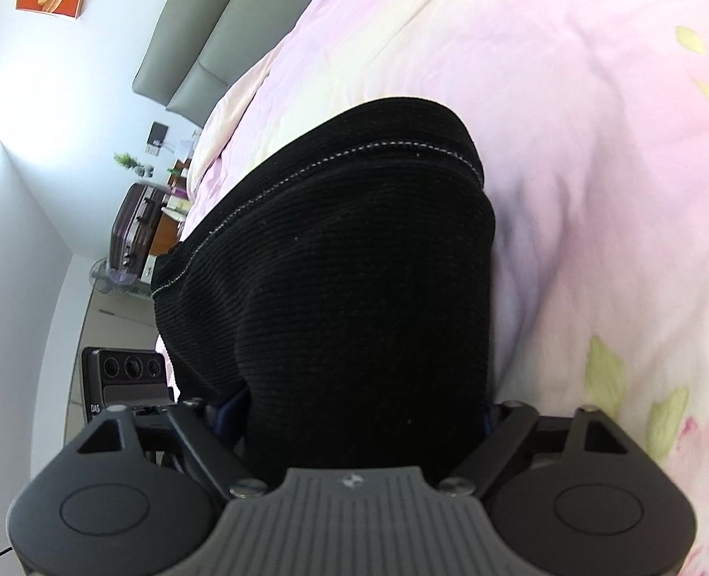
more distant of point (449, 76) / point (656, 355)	point (449, 76)
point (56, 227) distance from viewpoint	81.7 in
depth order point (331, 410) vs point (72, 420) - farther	point (72, 420)
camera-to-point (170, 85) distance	41.9 in
